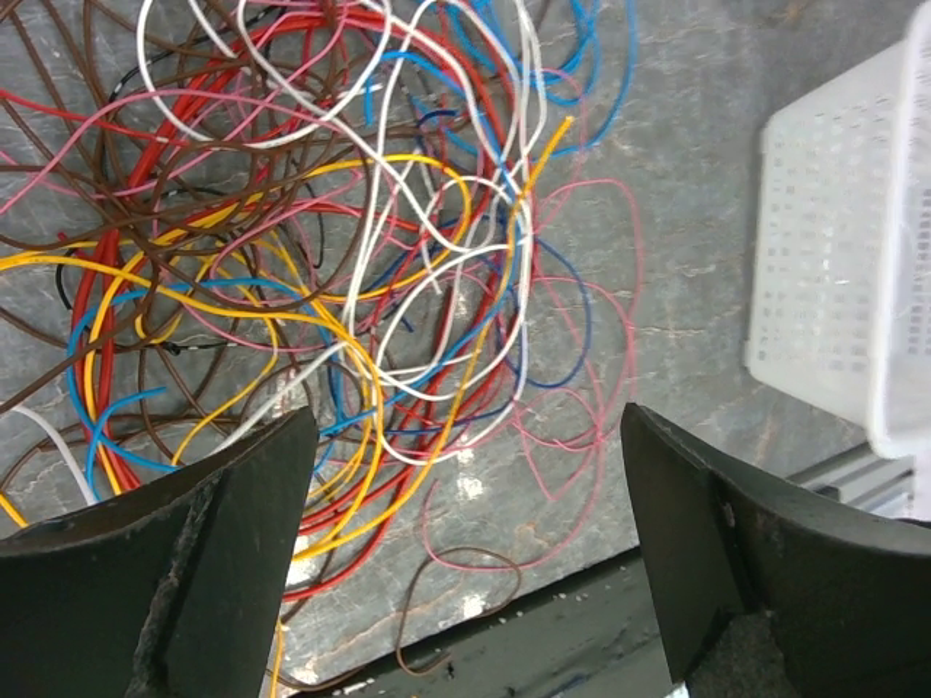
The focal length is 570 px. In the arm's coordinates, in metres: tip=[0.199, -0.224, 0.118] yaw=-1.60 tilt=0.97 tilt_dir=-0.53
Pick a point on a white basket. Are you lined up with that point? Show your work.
White basket: pixel (841, 284)
Where the gripper would land, going straight down: (325, 382)
Error right in the picture ≈ 0.297 m
Error up in the picture ≈ 0.044 m
Picture right, in the arm's axes = (cos(yaw), sin(yaw)) = (cos(-1.60), sin(-1.60)) = (-0.029, -1.000)
Picture up, in the arm's axes = (-sin(yaw), cos(yaw)) = (1.000, -0.029)
Move = error right · picture right + error up · picture up = 0.297 · (-0.029, -1.000) + 0.044 · (1.000, -0.029) = (0.035, -0.298) m
New position = tip + move = (0.199, -0.224) + (0.035, -0.298) = (0.234, -0.522) m
Distance to move = √(0.035² + (-0.298)²) = 0.300 m
Lined up (within 0.02 m)? 0.300 ≥ 0.02, so no
